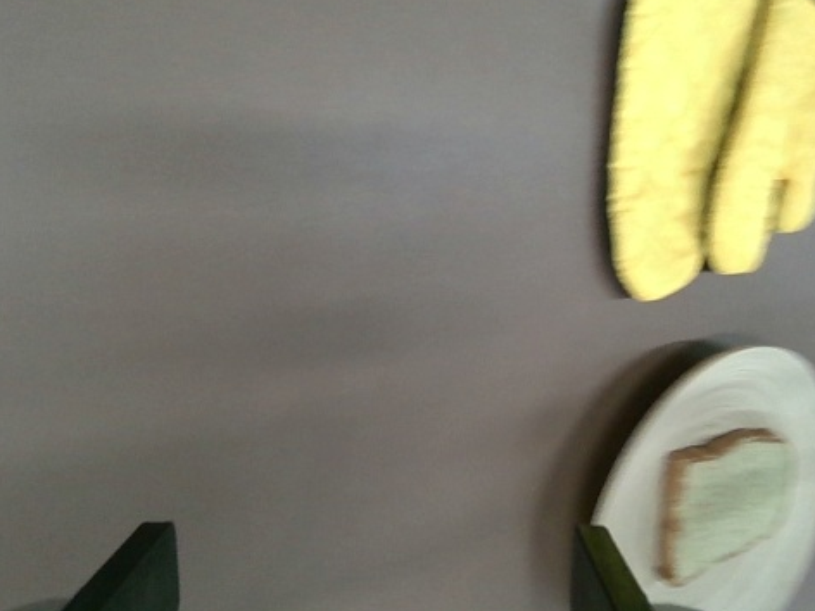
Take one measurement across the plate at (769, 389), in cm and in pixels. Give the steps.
Physical size ≈ 23.9 cm
Opposite edges: (667, 602), (794, 353)
Size in the image = √((794 - 667)² + (602 - 353)²) = 280 px
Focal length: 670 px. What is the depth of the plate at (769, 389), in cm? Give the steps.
Distance = focal length · physical size / size in the image = 670 · 23.9 / 280 = 57.2 cm
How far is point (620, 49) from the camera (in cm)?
44.3
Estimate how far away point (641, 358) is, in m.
0.517
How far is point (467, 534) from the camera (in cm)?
45.9
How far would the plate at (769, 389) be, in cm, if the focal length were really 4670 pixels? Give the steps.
Distance = focal length · physical size / size in the image = 4670 · 23.9 / 280 = 398.6 cm
